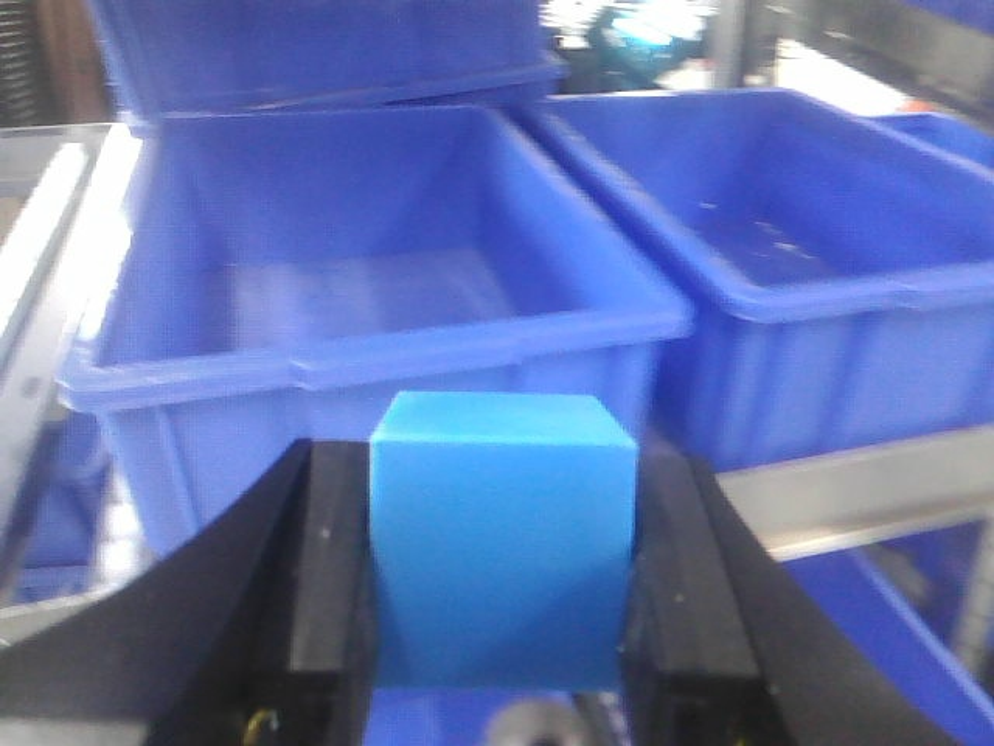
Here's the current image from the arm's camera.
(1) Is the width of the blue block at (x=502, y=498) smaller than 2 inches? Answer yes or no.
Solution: yes
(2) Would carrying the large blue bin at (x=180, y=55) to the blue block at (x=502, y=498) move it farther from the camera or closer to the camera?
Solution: closer
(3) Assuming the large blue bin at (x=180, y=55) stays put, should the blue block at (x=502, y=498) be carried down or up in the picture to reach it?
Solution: up
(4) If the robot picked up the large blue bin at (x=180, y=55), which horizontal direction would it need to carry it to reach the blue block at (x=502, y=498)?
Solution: right
